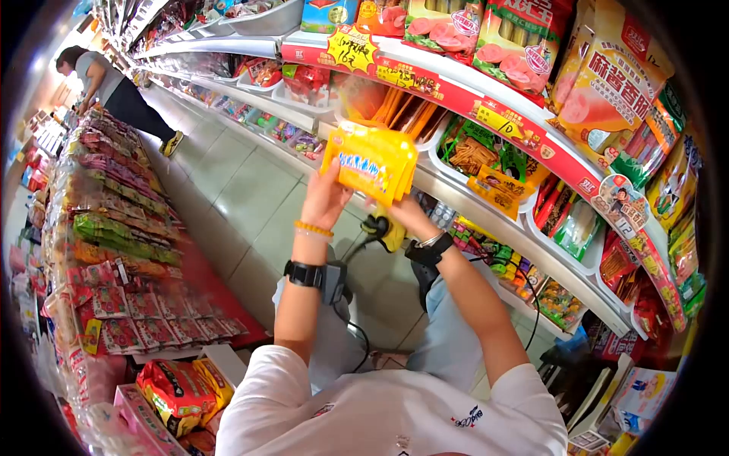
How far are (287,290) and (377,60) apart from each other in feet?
1.241

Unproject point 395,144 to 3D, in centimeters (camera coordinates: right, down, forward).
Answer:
(5.0, -10.6, 29.9)

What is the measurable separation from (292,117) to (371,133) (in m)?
0.423

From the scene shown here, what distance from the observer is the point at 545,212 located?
376mm

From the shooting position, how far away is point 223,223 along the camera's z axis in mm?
1061

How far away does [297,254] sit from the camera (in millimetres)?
357

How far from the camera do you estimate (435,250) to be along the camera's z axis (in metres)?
0.363

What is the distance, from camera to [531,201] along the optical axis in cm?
36.3

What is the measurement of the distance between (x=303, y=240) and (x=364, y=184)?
0.125 metres

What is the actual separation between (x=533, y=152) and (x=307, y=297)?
39.1 cm

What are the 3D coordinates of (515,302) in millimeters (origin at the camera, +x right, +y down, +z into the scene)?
(561, 286, 656)

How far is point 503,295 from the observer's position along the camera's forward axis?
2.238 ft

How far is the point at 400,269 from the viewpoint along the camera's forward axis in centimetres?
87.4

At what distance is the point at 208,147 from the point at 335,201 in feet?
4.403

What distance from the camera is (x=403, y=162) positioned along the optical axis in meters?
0.295

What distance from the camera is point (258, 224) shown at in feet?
3.547

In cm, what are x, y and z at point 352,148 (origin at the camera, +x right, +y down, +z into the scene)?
(-0.8, -11.0, 33.5)

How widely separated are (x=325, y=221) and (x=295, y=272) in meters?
0.095
